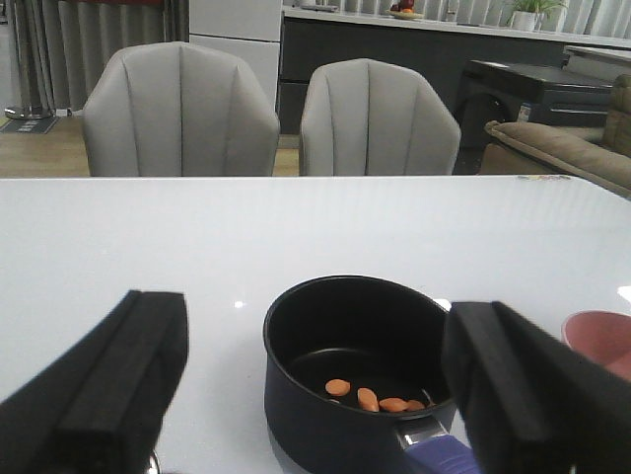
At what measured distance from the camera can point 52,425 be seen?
0.067 m

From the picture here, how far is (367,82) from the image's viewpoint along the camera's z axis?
1.340m

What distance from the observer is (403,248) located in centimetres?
71.3

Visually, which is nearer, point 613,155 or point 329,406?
point 329,406

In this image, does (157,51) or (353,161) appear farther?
(353,161)

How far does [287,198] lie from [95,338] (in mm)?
746

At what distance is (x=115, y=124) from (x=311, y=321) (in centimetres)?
85.7

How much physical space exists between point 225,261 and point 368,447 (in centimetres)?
35.1

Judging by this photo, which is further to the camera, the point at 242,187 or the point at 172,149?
the point at 172,149

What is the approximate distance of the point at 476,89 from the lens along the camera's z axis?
6.853ft

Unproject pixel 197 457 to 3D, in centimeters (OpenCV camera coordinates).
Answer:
(-9.0, 18.4, 37.0)

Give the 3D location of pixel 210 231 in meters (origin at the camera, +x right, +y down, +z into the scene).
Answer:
(-0.153, 0.024, 0.698)

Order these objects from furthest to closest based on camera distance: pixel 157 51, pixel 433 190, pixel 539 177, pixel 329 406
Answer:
pixel 157 51
pixel 539 177
pixel 433 190
pixel 329 406

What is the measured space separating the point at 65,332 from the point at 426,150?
3.480 ft

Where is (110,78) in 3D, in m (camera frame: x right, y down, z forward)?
(-0.472, -0.313, 1.120)

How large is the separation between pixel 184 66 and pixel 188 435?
102.3 centimetres

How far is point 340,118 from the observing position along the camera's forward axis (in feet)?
4.286

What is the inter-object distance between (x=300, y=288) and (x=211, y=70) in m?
0.927

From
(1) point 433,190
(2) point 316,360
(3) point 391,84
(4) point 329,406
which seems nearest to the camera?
(4) point 329,406

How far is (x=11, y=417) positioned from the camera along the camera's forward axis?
0.068m

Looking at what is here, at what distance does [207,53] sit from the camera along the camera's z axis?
48.51 inches

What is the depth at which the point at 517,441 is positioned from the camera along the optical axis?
0.073 m

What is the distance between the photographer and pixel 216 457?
37.2 centimetres
